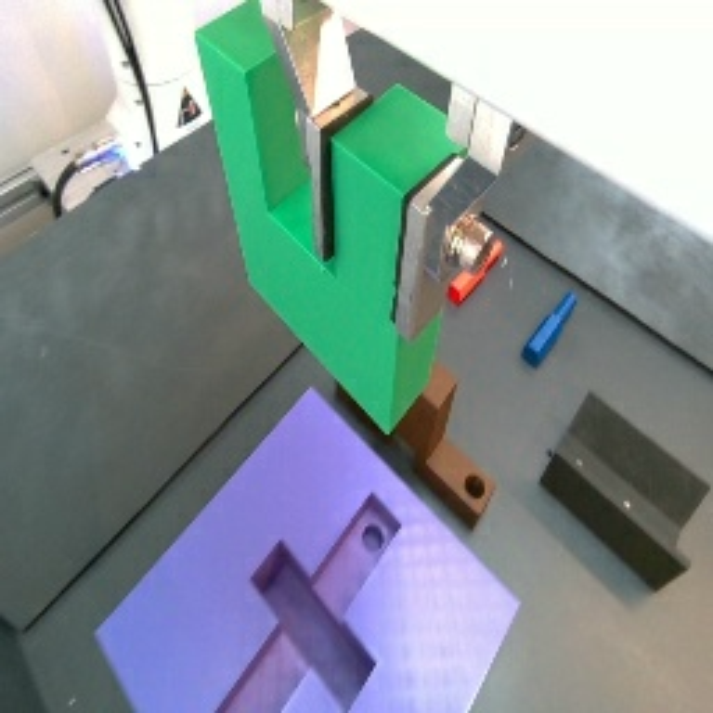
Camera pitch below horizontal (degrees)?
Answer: 52
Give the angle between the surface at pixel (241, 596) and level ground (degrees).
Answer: 0
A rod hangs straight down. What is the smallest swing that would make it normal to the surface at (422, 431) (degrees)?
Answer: 89
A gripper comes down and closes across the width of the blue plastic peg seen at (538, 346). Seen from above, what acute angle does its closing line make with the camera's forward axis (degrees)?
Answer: 44
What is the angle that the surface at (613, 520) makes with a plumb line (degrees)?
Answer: 1
